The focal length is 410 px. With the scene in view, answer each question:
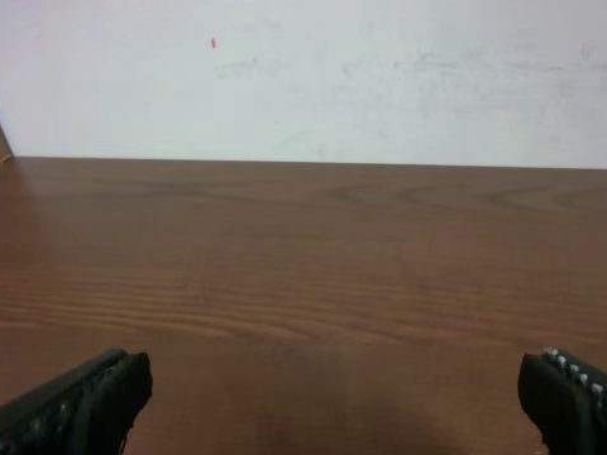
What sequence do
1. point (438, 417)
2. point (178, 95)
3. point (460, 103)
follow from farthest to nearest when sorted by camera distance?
1. point (178, 95)
2. point (460, 103)
3. point (438, 417)

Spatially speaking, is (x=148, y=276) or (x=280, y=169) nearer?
(x=148, y=276)

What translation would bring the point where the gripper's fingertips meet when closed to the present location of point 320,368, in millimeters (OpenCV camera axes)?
(6, 69, 204)

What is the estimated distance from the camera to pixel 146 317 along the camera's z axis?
0.354m

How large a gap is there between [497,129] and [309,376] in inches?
17.74

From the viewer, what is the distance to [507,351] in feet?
0.982

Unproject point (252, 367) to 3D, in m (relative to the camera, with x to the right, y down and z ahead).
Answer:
(-0.037, 0.102, 0.303)

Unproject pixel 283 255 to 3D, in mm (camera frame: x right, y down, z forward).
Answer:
(-19, 29, 421)

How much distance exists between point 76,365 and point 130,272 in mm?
111

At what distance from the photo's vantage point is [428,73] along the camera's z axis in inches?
21.07

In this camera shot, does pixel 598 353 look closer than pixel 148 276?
Yes

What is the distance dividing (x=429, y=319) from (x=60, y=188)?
511mm

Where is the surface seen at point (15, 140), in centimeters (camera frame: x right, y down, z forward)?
(-44.6, -13.5, 67.4)

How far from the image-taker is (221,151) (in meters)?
0.635

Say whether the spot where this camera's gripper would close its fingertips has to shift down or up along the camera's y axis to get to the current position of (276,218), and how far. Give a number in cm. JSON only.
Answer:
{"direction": "up", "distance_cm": 4.5}

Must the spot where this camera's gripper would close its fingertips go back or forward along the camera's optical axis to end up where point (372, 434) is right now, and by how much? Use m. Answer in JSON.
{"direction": "forward", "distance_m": 0.158}

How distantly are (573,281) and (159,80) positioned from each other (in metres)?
0.569

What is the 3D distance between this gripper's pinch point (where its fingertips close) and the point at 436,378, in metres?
0.221

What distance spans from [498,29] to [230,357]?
49.4 centimetres

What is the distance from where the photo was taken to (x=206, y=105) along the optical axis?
602 mm

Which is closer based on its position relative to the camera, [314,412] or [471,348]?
[314,412]

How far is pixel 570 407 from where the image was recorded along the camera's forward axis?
0.071 m

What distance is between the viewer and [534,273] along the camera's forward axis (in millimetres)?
374

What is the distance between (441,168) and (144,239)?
406mm

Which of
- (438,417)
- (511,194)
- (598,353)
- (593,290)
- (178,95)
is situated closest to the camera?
(438,417)

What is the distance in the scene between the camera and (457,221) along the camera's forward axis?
461 mm

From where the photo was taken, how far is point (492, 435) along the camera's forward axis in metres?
0.246
